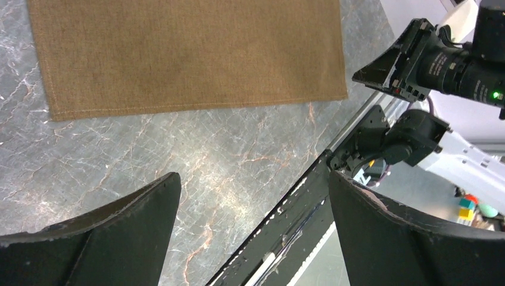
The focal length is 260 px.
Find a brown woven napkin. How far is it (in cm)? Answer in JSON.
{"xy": [146, 56], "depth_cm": 32.3}
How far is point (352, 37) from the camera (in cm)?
52.8
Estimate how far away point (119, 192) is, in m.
0.309
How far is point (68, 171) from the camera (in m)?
0.283
